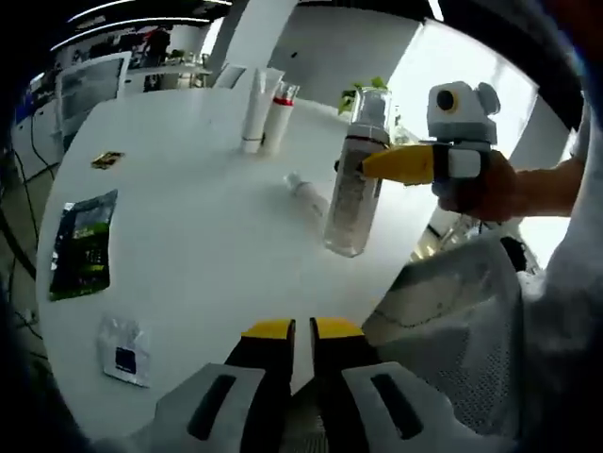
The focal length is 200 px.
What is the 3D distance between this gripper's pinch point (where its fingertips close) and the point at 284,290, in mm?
86

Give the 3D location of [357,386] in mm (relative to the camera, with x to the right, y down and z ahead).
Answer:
(17, 52, 48)

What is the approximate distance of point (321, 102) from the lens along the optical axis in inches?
97.08

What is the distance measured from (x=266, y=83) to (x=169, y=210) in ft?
0.884

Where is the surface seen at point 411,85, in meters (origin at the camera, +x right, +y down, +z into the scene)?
(1.300, -1.731, 1.742)

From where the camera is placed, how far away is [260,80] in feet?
0.912

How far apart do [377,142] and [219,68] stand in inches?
113.78

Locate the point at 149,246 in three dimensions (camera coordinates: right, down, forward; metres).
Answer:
(-0.176, 0.023, 0.175)

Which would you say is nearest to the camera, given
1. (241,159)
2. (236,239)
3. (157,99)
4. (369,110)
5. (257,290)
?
(369,110)

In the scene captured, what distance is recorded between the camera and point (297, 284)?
218 millimetres

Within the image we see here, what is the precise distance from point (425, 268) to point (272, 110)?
0.396m

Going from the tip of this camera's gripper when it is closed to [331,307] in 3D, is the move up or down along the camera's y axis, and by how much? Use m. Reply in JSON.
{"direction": "down", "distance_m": 0.039}

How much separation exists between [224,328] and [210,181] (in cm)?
22.3

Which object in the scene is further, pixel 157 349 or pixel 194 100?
pixel 194 100

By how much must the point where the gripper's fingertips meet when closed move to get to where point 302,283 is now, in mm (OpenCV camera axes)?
(0, 14, 96)

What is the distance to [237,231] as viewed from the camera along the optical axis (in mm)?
239

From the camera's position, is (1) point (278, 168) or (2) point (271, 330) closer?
(2) point (271, 330)

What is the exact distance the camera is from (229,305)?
0.568 feet

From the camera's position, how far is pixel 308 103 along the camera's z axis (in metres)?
1.215

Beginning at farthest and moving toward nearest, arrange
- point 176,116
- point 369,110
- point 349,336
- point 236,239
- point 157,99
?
1. point 157,99
2. point 176,116
3. point 236,239
4. point 369,110
5. point 349,336

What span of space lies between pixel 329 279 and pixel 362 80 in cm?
275.4

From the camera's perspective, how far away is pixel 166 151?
0.988 ft

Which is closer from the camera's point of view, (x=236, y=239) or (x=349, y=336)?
(x=349, y=336)

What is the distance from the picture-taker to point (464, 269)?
0.209 meters

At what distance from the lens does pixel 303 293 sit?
21.2 cm

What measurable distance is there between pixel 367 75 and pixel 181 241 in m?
2.803

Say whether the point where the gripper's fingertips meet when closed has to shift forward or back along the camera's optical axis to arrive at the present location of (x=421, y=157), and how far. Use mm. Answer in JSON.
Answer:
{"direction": "back", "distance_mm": 26}
